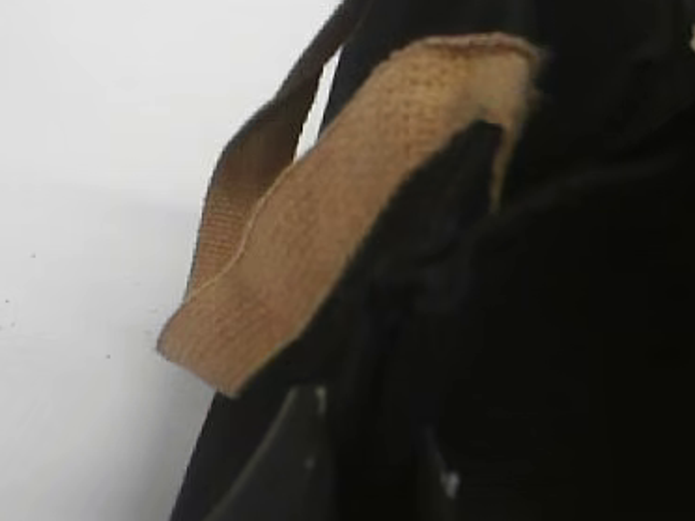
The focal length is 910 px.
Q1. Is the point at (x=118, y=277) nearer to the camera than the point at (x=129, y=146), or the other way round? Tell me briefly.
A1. Looks like the point at (x=118, y=277).

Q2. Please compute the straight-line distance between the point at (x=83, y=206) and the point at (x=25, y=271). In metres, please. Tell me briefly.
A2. They're about 0.038 meters apart.

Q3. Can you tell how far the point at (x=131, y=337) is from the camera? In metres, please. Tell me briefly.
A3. It's 0.268 meters away.

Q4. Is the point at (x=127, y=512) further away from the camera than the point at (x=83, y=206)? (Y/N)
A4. N.

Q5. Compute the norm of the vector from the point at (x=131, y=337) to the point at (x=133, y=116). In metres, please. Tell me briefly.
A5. Approximately 0.126 meters.

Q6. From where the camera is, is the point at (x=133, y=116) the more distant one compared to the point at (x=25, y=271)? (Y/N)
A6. Y.

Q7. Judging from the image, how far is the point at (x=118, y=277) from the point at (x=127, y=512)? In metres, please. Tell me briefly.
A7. Close to 0.086 meters.

